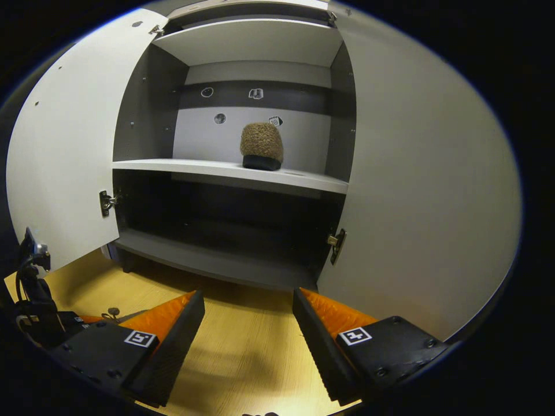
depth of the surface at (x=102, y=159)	23.4 cm
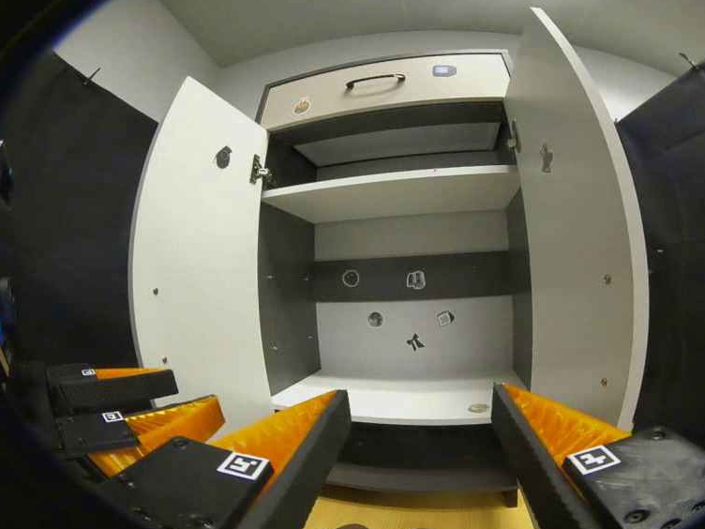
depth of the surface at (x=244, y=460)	7.3 cm
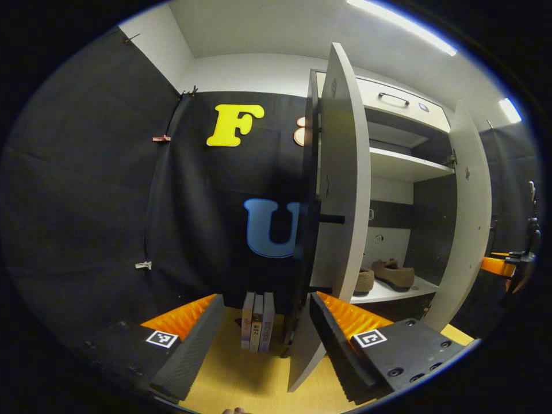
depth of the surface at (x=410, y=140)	58.0 cm
